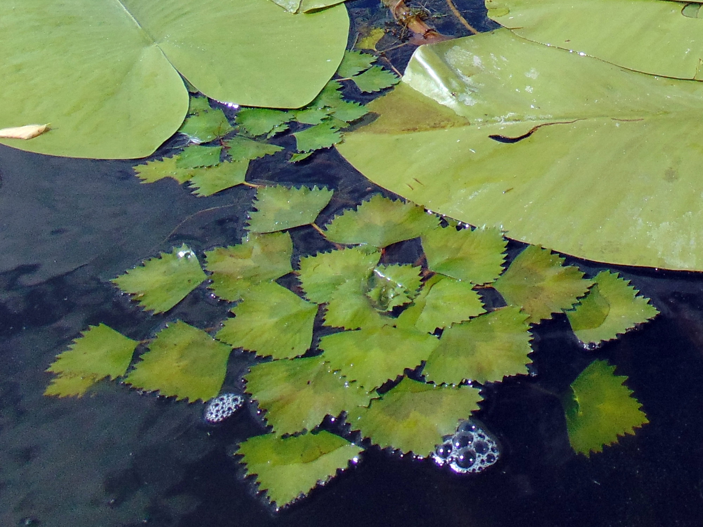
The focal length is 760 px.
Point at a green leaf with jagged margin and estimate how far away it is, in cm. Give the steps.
Location: (414, 415)
Edge pixels: (352, 428), (480, 399)
Span in pixels = sqrt((480 - 352)**2 + (428 - 399)**2) = 131 px
True span ~ 4.3 cm
Distance from the camera = focal length * true span / span in pixels = 760 * 4.3 / 131 = 24.9 cm
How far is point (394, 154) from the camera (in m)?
0.324
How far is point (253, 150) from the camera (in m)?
0.338
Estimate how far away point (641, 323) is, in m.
0.270
